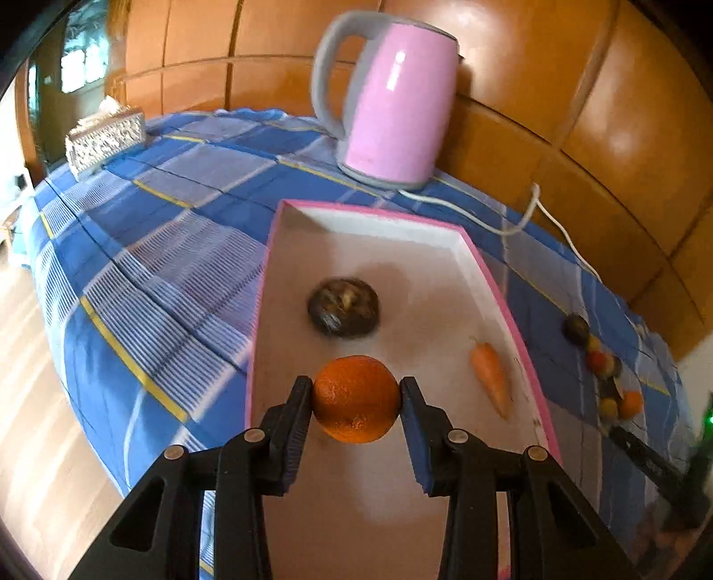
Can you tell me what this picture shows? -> A black gripper holds an orange over a pink-rimmed white tray with a dark round object and a carrot-like item in it, on a table with a checked cloth and a pink kettle.
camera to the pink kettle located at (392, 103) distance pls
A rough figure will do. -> Approximately 25 cm
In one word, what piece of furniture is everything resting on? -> Table
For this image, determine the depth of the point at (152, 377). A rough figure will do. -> Approximately 14 cm
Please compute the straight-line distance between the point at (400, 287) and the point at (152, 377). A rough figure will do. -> Approximately 20 cm
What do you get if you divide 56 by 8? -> Seven
